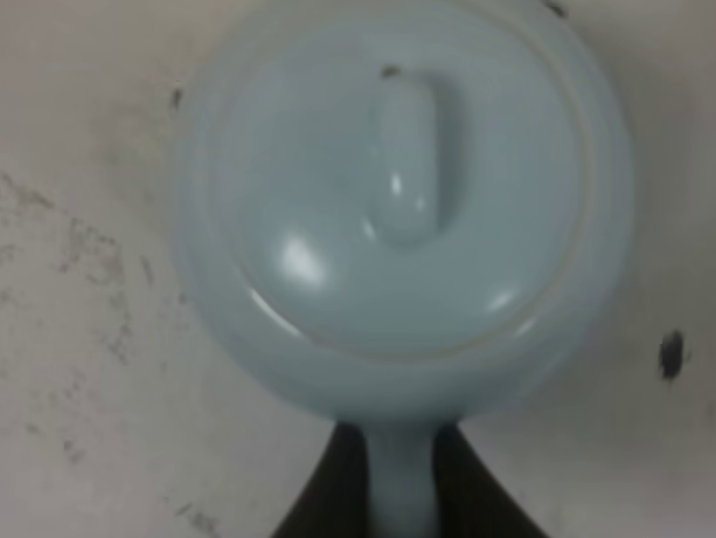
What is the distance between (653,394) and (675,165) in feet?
0.217

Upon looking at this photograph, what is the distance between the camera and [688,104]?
0.207 metres

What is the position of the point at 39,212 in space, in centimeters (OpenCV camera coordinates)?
(-9.4, -1.7, 21.4)

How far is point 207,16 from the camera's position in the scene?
215 mm

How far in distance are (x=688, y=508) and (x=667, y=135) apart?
0.106 metres

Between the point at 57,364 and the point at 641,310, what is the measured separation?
0.170 m

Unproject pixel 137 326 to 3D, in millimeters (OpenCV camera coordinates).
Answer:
(-65, 17, 210)

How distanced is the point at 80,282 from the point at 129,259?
0.052ft

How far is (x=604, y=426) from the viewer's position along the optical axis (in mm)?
203

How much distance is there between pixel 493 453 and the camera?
204mm

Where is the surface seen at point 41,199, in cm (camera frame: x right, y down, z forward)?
(-9.4, -2.1, 21.4)

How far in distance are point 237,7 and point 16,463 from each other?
149 mm

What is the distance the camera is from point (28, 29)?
0.714 ft

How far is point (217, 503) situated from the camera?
0.207 metres

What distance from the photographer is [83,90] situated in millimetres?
216

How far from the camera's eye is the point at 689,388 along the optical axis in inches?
7.99

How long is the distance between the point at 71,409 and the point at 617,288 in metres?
0.162

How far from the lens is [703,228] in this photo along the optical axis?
0.674 feet
